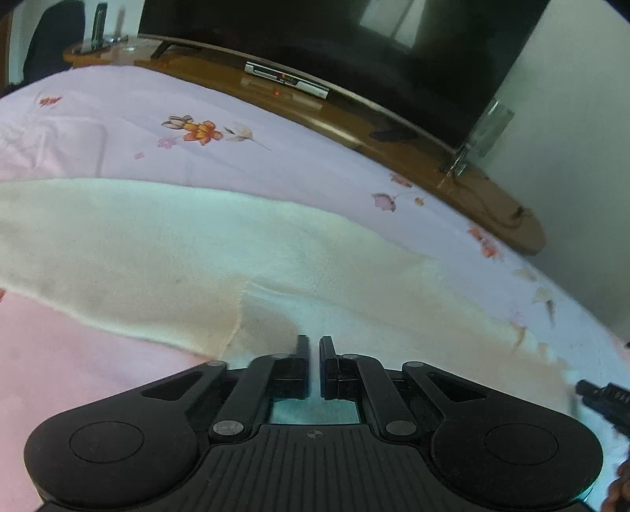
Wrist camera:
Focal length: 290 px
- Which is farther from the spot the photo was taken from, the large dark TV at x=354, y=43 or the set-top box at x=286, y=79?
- The set-top box.
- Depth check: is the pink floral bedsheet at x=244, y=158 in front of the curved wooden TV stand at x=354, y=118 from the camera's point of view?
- Yes.
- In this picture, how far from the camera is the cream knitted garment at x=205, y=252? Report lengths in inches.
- 7.3 inches.
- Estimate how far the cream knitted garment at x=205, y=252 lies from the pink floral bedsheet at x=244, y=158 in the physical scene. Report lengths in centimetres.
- 13.1 centimetres.
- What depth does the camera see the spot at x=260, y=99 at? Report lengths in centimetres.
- 66.2 centimetres.
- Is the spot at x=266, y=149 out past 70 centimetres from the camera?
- No.
